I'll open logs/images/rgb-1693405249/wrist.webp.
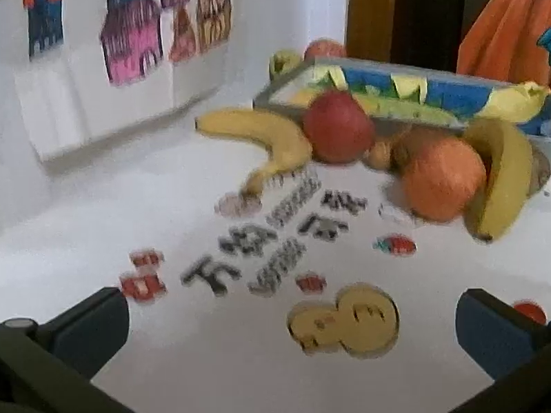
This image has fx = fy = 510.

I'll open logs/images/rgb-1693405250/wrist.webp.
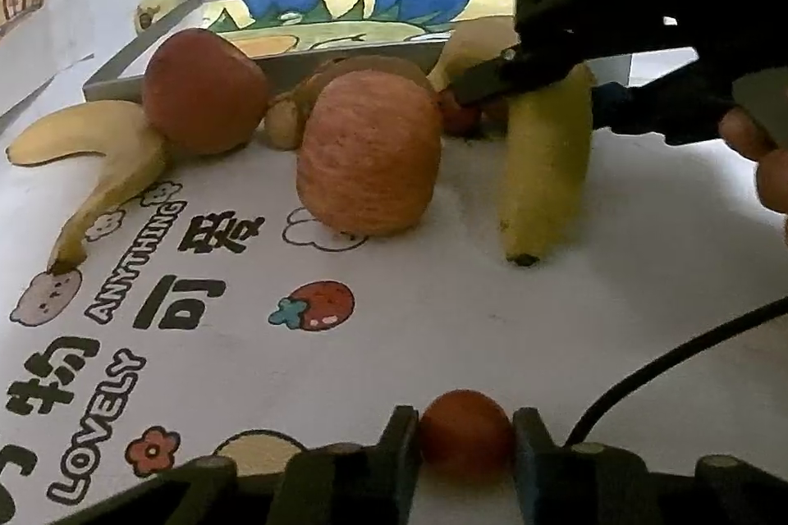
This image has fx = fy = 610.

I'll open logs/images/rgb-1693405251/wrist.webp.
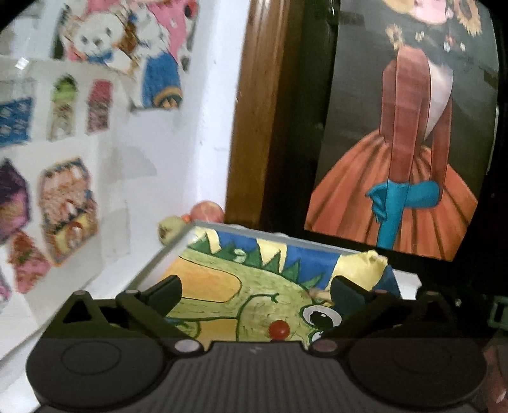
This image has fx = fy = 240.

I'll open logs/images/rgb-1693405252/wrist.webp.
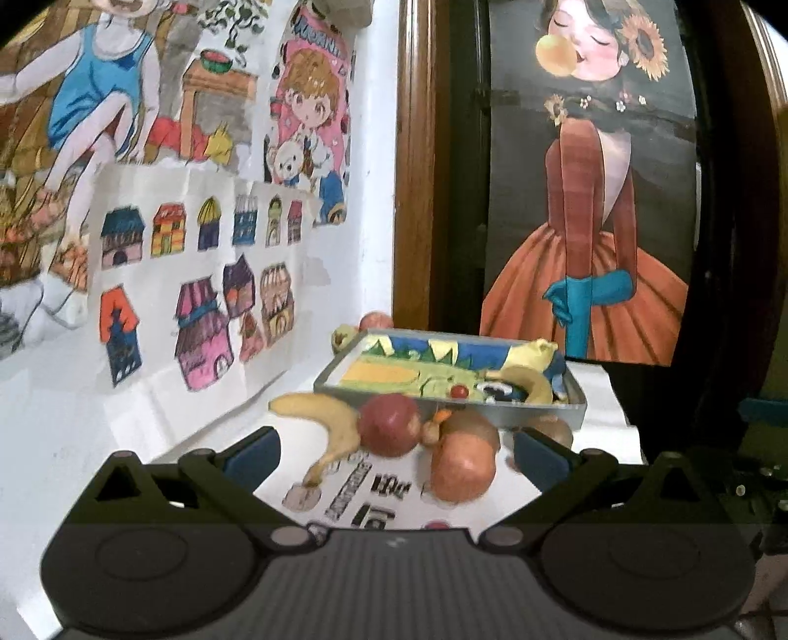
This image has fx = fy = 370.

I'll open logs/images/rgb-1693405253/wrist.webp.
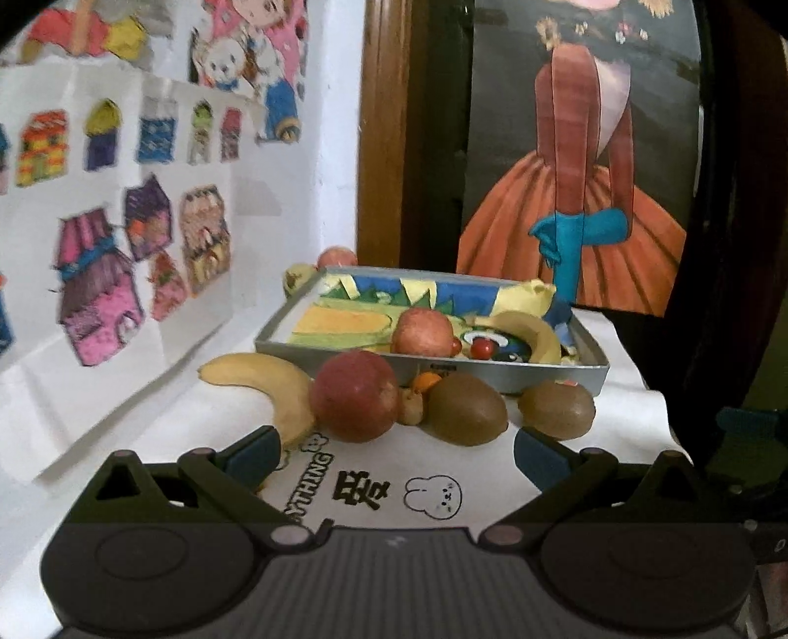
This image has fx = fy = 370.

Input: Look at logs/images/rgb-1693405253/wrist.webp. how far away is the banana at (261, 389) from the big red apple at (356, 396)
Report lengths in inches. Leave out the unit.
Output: 4.6
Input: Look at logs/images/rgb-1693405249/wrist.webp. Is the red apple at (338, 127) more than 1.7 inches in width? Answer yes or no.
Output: yes
